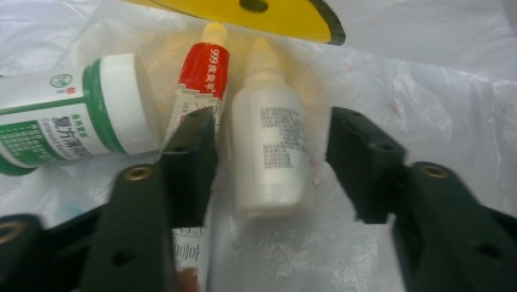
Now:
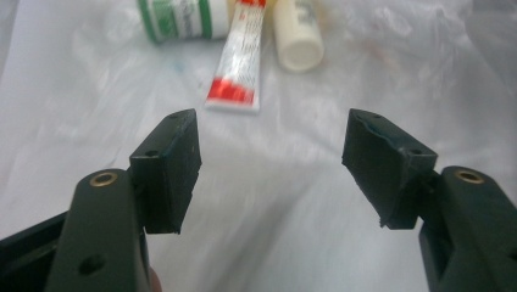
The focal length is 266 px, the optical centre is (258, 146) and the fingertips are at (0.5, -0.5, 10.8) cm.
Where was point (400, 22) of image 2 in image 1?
[428, 99]
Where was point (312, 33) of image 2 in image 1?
[291, 182]
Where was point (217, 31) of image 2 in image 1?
[133, 149]
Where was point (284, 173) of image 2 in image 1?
out of view
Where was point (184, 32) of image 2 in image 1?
[76, 155]
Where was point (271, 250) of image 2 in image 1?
out of view
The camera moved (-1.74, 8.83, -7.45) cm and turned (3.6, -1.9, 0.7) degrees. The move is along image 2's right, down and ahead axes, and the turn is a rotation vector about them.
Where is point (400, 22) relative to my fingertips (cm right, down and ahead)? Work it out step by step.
In image 1: (428, 99)
Lens distortion: small
Without the rotation = (428, 99) rotated by (-3.6, 1.9, -0.7) degrees = (439, 113)
Shift in y = 113 - 22 = 91 px
Pixels from centre = 113 - 146 = -33 px
Depth = (focal length * move down - pixels from centre * move ahead) / shift = (266 * 8.83 - (-33) * (-7.45)) / 91 = (2348.78 - 245.85) / 91 = 2102.93 / 91 = 23.1 cm
Right of the camera: about 12.5 cm
Down from the camera: about -10.9 cm
From the fingertips = (right, down, depth) - fingertips = (12.5, -10.9, 23.1) - (0.5, -0.5, 10.8) = (12.0, -10.4, 12.3) cm
Is that point where the fingertips would close? no
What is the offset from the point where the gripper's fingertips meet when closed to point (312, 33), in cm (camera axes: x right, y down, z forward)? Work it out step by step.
In image 1: (291, 182)
Lens distortion: small
Without the rotation = (291, 182) rotated by (-3.6, 1.9, -0.7) degrees = (301, 199)
Shift in y = 199 - 33 = 166 px
Pixels from centre = 199 - 146 = 53 px
Depth = (focal length * move down - pixels from centre * move ahead) / shift = (266 * 8.83 - 53 * (-7.45)) / 166 = (2348.78 - (-394.85)) / 166 = 2743.63 / 166 = 16.5 cm
Right of the camera = (x - centre x) * depth / focal length = (312 - 258) * 16.5 / 266 = 3.3 cm
Down from the camera = (y - centre y) * depth / focal length = (33 - 146) * 16.5 / 266 = -7.0 cm
From the fingertips = (right, down, depth) - fingertips = (3.3, -7.0, 16.5) - (0.5, -0.5, 10.8) = (2.8, -6.5, 5.7) cm
Is that point where the fingertips would close? no
